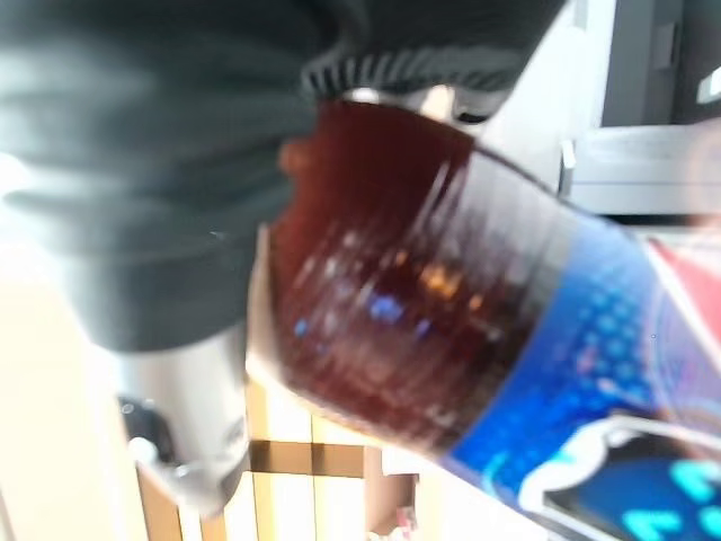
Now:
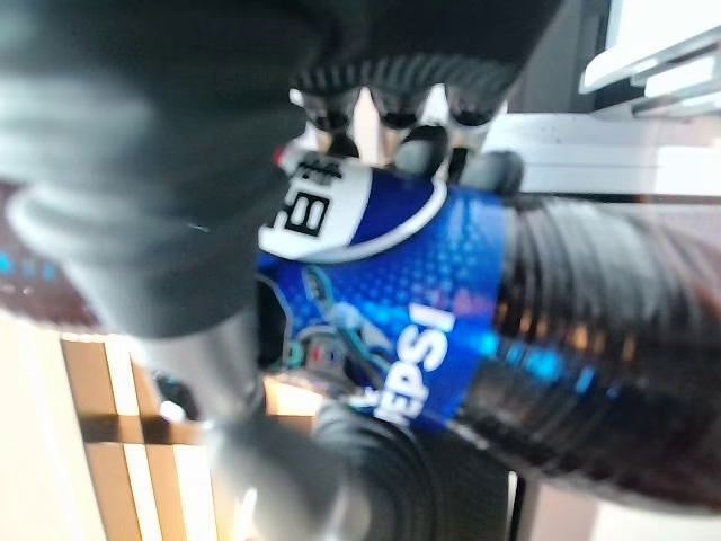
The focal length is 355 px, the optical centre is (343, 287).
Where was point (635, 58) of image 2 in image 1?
out of view
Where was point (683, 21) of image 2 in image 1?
out of view
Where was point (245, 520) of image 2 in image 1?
out of view
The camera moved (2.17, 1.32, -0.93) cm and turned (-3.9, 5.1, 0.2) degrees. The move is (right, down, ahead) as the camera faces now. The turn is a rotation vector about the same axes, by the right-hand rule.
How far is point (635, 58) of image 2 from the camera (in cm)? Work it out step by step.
In image 1: out of view, so can't triangulate
Depth by eye ≈ 19.8 cm
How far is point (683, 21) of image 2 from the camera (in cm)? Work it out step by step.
In image 1: out of view, so can't triangulate
Depth by eye ≈ 16.7 cm
